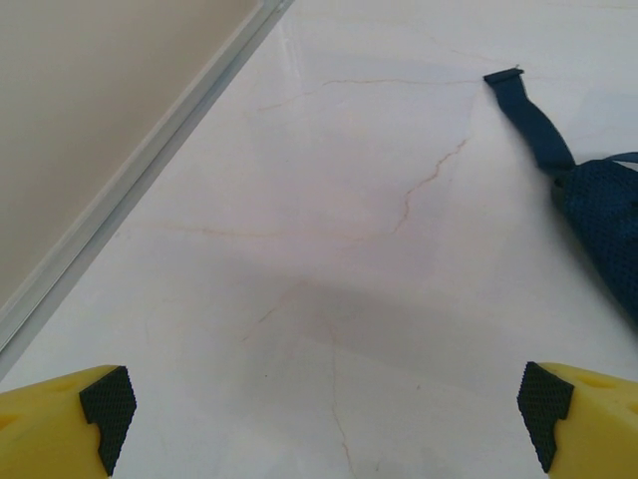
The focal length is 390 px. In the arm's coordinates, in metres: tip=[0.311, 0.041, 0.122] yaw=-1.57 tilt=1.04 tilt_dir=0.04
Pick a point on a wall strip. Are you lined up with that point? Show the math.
Wall strip: pixel (129, 190)
Spot straight below the gripper: (344, 442)
Error right in the picture ~ -0.154 m
Error up in the picture ~ 0.170 m
Picture right, in the arm's axes = (cos(yaw), sin(yaw)) = (cos(-1.57), sin(-1.57)) = (0.001, -1.000)
Picture up, in the arm's axes = (-sin(yaw), cos(yaw)) = (1.000, 0.001)
Move = error right * picture right + error up * picture up = -0.154 * (0.001, -1.000) + 0.170 * (1.000, 0.001) = (0.170, 0.154) m
Goal = tip + move = (0.311, 0.041) + (0.170, 0.154) = (0.481, 0.195) m
Distance to move = sqrt(0.170**2 + 0.154**2) = 0.229 m
Lined up (within 0.02 m)? 0.229 >= 0.02, so no
